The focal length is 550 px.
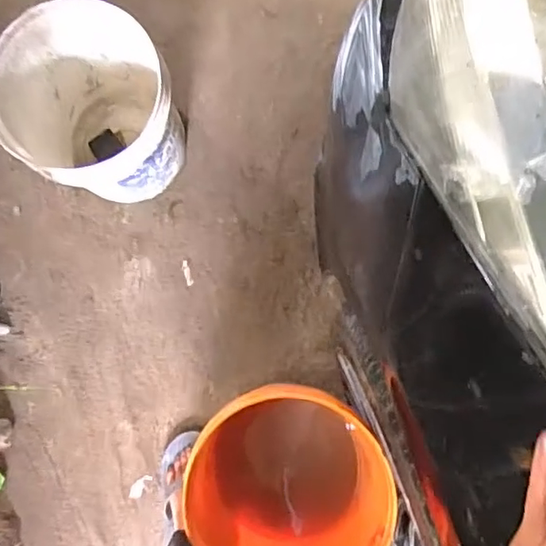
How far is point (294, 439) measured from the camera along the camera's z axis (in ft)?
7.045

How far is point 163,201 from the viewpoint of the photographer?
118.6cm

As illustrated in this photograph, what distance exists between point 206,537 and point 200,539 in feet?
0.156

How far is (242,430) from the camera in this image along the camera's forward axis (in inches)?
42.54

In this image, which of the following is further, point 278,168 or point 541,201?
point 278,168

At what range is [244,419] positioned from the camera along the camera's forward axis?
3.551 feet

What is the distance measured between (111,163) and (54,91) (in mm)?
259

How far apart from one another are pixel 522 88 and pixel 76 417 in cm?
106.9

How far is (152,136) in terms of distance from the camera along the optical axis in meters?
0.948

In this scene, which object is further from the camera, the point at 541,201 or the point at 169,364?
the point at 169,364

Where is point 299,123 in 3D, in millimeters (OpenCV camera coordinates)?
(58, -328, 1205)

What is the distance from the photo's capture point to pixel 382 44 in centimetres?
52.4

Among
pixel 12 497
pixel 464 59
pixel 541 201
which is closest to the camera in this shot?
pixel 541 201

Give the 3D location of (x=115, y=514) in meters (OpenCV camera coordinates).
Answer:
(-0.321, 0.492, 1.123)

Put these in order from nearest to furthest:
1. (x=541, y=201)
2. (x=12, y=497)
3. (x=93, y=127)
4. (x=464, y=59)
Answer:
(x=541, y=201) < (x=464, y=59) < (x=12, y=497) < (x=93, y=127)

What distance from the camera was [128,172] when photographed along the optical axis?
3.191 ft

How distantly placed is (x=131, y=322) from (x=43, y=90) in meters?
0.498

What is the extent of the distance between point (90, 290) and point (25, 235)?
0.189 meters

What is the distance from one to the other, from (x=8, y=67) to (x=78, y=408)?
68.3cm

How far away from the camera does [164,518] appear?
1084 millimetres

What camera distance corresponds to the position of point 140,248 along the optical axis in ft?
3.918

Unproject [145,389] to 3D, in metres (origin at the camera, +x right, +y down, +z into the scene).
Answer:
(-0.269, 0.245, 1.159)
